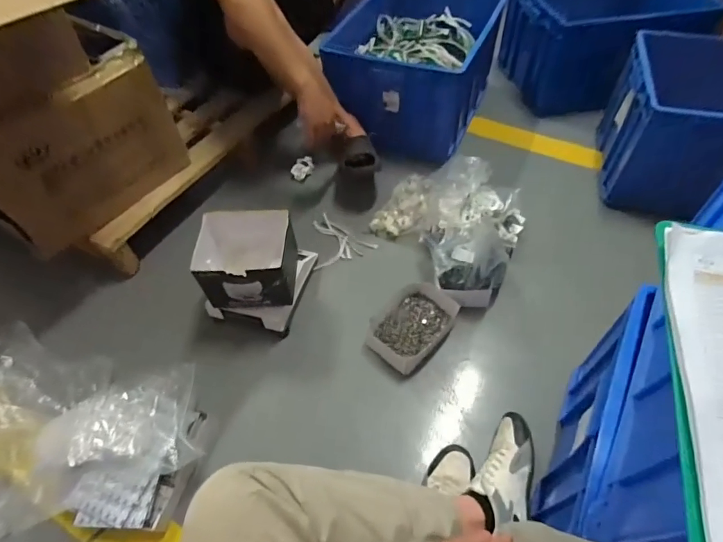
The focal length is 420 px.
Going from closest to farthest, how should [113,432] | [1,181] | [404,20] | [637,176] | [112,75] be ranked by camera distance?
1. [113,432]
2. [1,181]
3. [112,75]
4. [637,176]
5. [404,20]

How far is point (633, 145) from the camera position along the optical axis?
1021 mm

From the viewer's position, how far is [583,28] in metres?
1.20

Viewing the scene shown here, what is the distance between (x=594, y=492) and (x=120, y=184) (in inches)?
43.86

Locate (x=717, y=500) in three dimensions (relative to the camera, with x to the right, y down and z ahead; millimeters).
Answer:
(176, 114, 195)

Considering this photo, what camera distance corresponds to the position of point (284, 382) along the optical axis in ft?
2.84

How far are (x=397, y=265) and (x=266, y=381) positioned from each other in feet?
1.42

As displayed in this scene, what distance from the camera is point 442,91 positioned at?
1138mm

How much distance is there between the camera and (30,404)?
82.4cm

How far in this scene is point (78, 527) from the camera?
708 mm

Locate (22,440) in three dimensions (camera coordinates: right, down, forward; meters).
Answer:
(-0.644, 0.326, 0.811)

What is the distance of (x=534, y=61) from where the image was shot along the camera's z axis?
137.1 cm

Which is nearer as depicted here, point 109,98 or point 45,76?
point 45,76

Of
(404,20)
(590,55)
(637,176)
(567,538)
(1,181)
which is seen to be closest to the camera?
(567,538)

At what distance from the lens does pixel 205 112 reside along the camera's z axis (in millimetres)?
1225

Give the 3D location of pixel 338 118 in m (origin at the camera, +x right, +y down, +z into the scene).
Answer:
(-0.058, -0.409, 1.154)

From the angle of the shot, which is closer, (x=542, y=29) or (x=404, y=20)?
(x=542, y=29)

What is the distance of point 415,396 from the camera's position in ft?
2.80

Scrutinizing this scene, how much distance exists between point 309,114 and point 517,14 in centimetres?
92.7

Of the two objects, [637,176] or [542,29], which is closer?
[637,176]

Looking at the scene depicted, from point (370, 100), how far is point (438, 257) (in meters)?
0.54

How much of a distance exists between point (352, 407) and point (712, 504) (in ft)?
2.31

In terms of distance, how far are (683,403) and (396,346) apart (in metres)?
0.68
